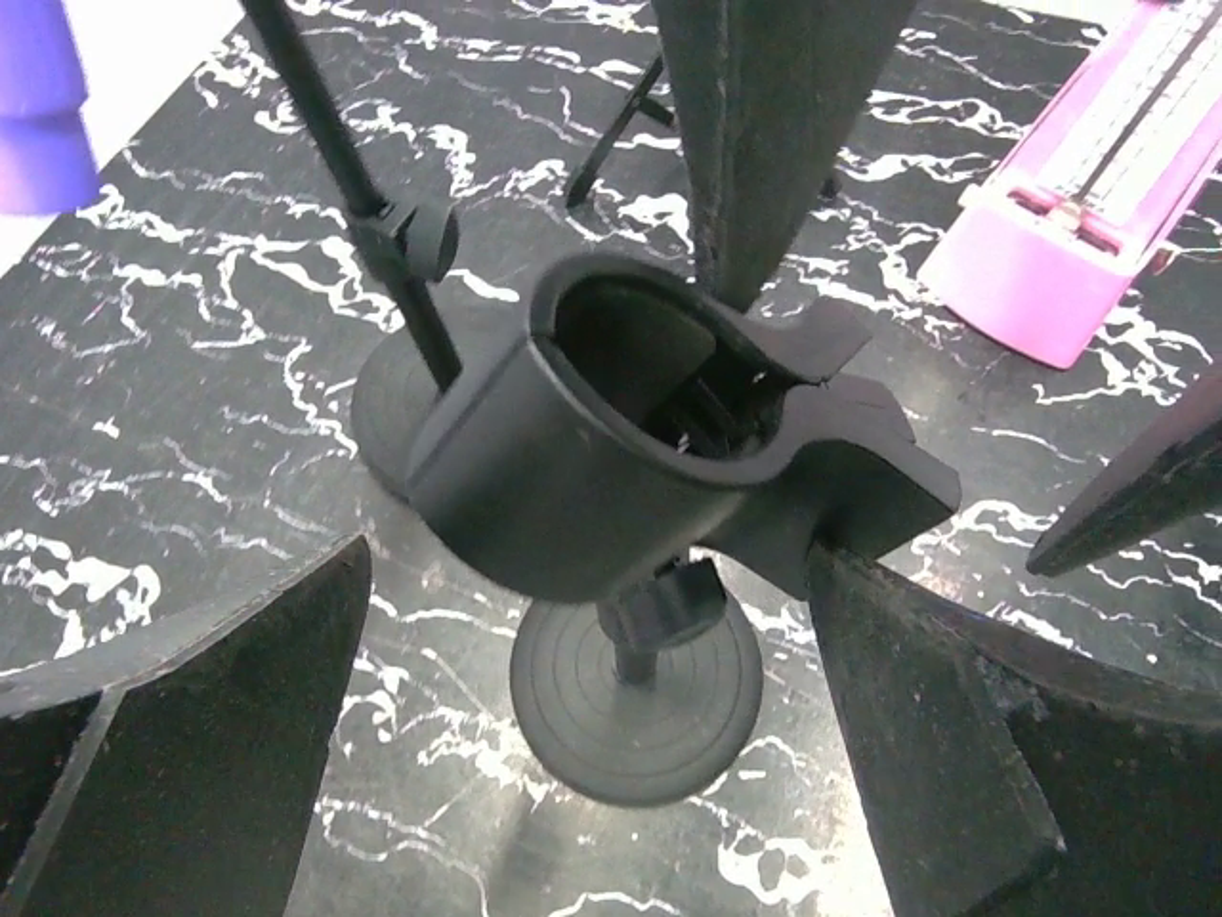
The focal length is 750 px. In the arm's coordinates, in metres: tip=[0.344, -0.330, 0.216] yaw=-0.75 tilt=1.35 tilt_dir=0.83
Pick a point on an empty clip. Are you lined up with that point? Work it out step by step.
Empty clip: at (611, 451)
Going straight down, the gripper lands at: (587, 556)
Error right in the picture ≈ 0.005 m
Error up in the picture ≈ -0.007 m (measured parallel to the ground, though from here the point appears above the landing spot)
Picture right, in the arm's axes = (cos(yaw), sin(yaw)) = (cos(-0.75), sin(-0.75)) = (0.732, -0.682)
Picture up, in the arm's axes = (-sin(yaw), cos(yaw)) = (0.682, 0.732)
Move = error right × picture right + error up × picture up = 0.005 × (0.732, -0.682) + (-0.007) × (0.682, 0.732) = (-0.001, -0.009) m
Target = tip + move = (0.344, -0.330) + (-0.001, -0.009) = (0.343, -0.339) m
Distance to move = √((-0.001)² + (-0.009)²) = 0.009 m
Lined up (within 0.02 m)? 0.009 < 0.02, so yes
